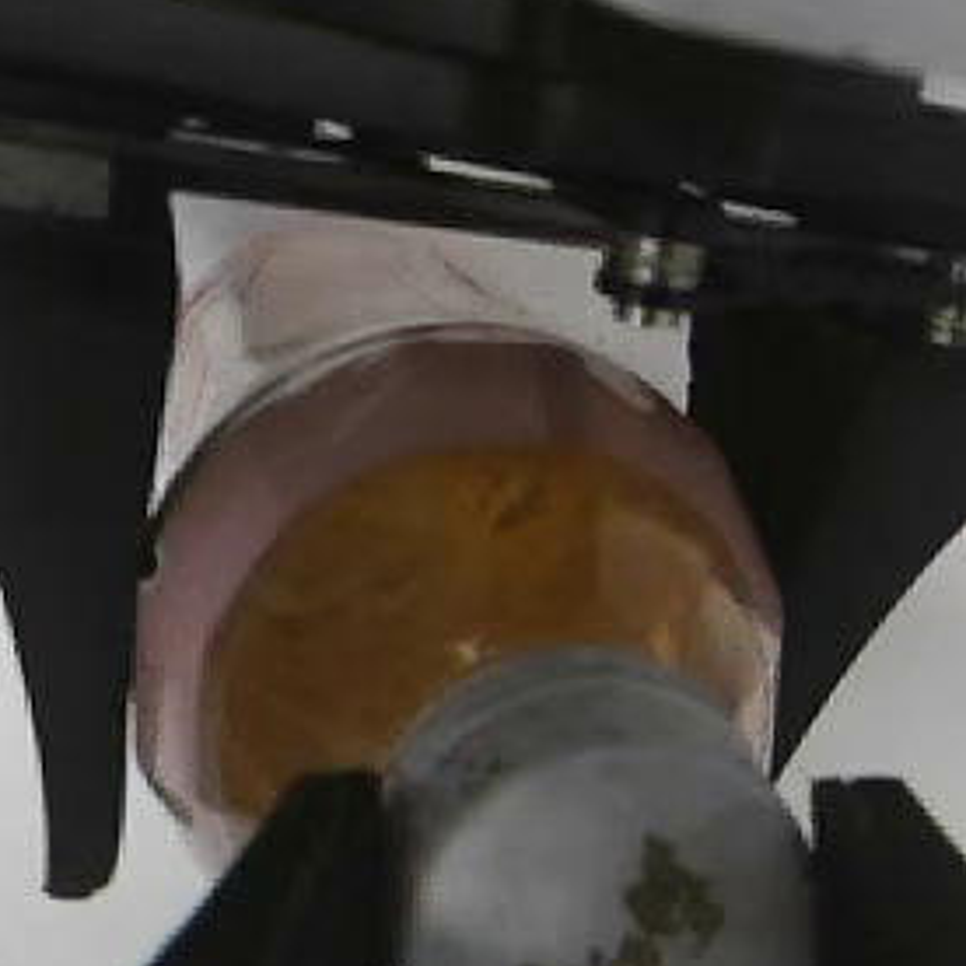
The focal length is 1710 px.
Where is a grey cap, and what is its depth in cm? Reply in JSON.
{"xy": [607, 904], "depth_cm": 10.6}
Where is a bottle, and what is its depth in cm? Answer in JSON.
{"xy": [460, 568], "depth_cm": 13.5}
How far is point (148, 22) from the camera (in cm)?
13.2
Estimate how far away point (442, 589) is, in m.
0.13
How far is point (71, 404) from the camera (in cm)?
13.9
